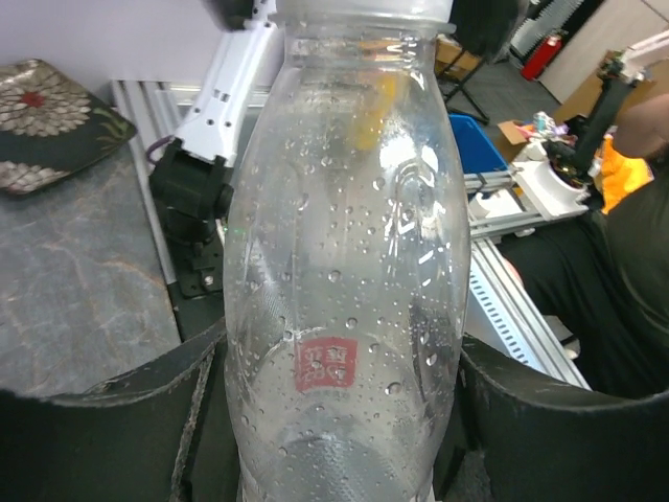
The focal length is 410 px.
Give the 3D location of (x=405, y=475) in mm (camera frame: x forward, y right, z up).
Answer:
(85, 13, -47)

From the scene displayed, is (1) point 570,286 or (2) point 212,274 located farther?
(1) point 570,286

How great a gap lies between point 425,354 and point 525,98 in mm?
3856

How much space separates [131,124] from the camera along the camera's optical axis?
1.908 ft

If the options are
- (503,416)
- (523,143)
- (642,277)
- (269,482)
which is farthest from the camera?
(523,143)

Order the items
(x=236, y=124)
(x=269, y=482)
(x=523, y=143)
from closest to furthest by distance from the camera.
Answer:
(x=269, y=482) < (x=236, y=124) < (x=523, y=143)

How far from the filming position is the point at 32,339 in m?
0.417

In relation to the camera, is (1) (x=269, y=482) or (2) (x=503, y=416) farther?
(1) (x=269, y=482)

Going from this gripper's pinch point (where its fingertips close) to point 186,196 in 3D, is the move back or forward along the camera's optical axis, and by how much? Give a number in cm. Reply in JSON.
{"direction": "forward", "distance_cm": 28.9}

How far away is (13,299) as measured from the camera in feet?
1.410

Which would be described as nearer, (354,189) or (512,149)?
(354,189)

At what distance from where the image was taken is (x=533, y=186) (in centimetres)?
89.6

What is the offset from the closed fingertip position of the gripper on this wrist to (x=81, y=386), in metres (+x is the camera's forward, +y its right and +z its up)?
(0.261, -0.261, -0.117)

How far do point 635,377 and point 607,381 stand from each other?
2.23 inches

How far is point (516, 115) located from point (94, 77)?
10.237 ft

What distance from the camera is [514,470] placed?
0.062 m

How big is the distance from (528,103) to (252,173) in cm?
381.9

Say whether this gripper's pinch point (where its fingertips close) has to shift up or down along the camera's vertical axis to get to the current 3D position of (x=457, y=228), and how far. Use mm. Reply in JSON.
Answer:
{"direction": "up", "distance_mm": 23}

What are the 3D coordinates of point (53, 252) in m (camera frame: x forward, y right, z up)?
(0.472, -0.334, 0.000)

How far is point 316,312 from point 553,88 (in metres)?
4.195

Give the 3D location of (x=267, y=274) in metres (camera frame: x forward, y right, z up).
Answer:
(0.078, -0.014, -0.004)

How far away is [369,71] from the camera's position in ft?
0.244

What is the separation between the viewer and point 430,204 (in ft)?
0.260

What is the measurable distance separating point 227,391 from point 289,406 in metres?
0.021

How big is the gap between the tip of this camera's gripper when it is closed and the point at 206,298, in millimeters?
402

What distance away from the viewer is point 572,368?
27.66 inches

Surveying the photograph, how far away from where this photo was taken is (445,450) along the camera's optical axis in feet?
0.309
